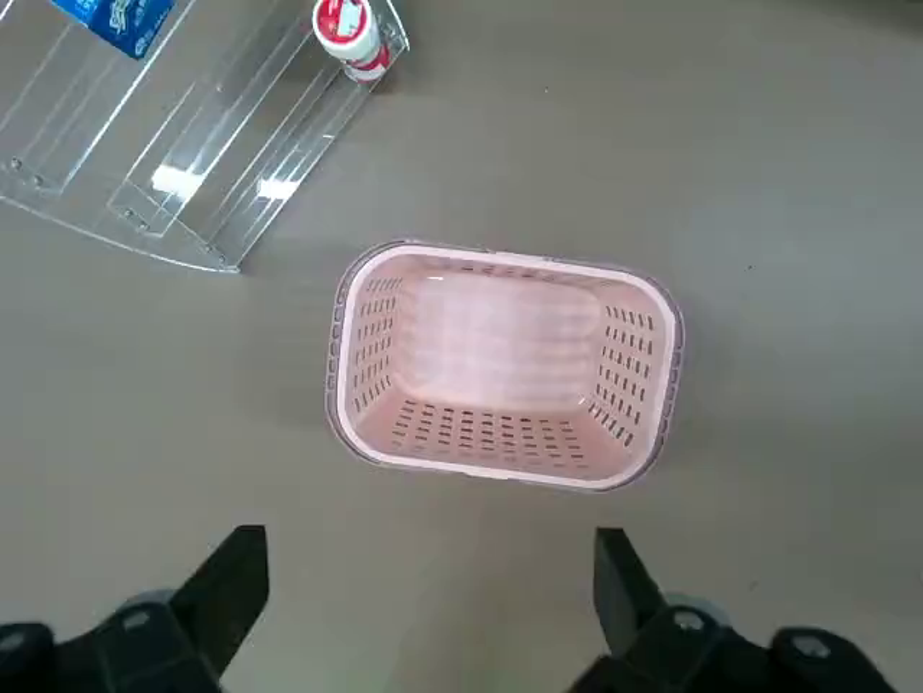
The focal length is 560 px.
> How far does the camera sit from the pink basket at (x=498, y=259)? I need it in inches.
18.6 in
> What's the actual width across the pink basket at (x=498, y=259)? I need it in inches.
7.8 in
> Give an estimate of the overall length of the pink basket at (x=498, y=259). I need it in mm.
301 mm
